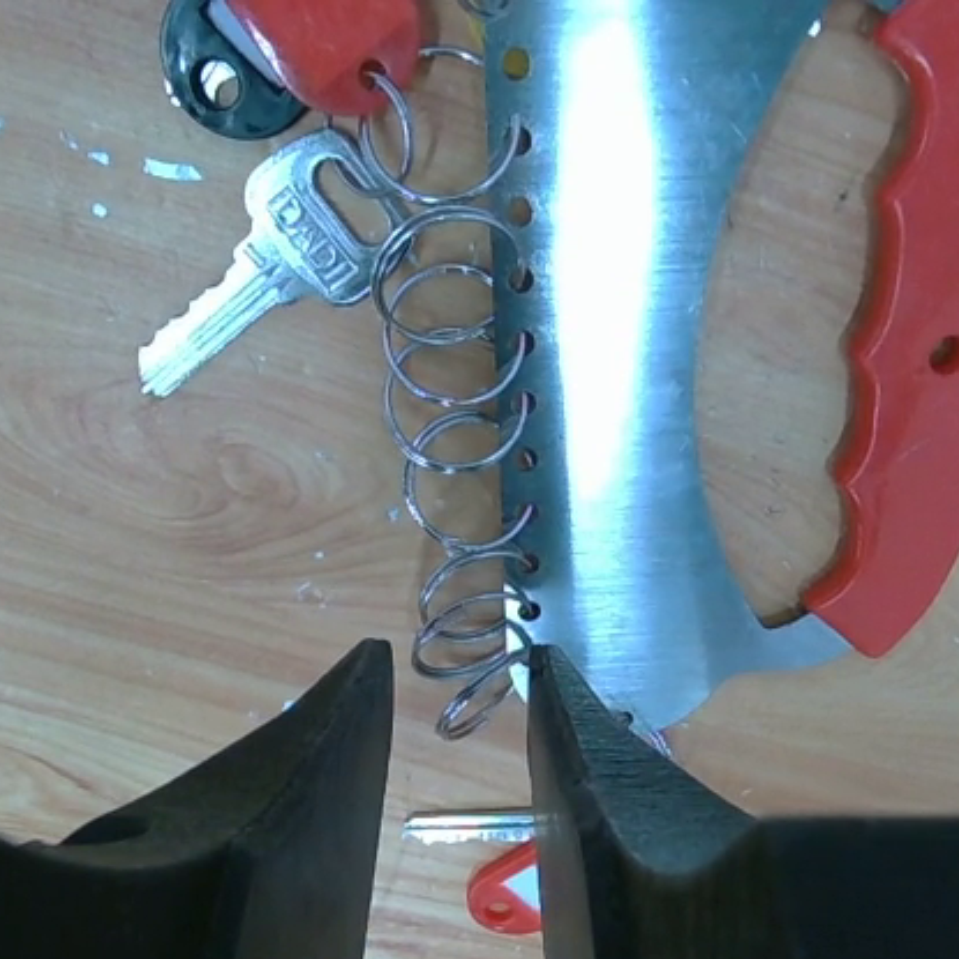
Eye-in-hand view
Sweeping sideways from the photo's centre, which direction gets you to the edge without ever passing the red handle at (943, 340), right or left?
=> Left
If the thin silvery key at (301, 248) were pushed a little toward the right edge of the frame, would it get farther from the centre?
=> No
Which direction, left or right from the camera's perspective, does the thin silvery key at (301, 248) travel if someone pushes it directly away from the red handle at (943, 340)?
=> Left
